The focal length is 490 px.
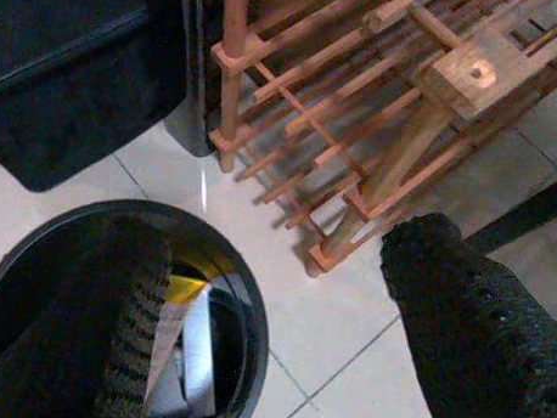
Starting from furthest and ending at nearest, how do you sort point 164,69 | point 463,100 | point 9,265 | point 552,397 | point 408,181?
point 164,69 → point 408,181 → point 9,265 → point 463,100 → point 552,397

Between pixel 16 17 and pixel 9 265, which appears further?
pixel 16 17

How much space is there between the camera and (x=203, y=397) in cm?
52.5

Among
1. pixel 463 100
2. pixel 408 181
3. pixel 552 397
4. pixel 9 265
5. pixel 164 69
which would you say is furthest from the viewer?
pixel 164 69

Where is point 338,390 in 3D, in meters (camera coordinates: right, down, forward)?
(0.077, 0.237, 0.655)

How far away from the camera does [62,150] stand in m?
0.643

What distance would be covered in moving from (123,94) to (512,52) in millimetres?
475

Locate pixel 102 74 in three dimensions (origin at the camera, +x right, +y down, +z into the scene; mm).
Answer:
(-208, -159, 567)

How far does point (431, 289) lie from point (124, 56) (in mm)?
556

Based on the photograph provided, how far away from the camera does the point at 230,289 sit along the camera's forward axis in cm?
52.3

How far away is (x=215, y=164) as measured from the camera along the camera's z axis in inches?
29.40

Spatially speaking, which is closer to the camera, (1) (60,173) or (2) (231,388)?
(2) (231,388)

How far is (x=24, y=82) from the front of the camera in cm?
50.1

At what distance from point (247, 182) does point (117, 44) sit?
0.936 feet

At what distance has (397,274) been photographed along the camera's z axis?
10.1 cm

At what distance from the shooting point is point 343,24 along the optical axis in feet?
1.920

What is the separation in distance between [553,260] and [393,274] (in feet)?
2.469

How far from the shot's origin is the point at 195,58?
1.735 ft

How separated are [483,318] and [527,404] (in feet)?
0.040

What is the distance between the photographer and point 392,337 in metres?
0.686

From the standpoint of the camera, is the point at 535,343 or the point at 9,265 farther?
the point at 9,265

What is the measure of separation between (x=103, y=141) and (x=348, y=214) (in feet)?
1.250

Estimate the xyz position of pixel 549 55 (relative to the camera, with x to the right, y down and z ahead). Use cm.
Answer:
(16.4, -9.3, 30.8)
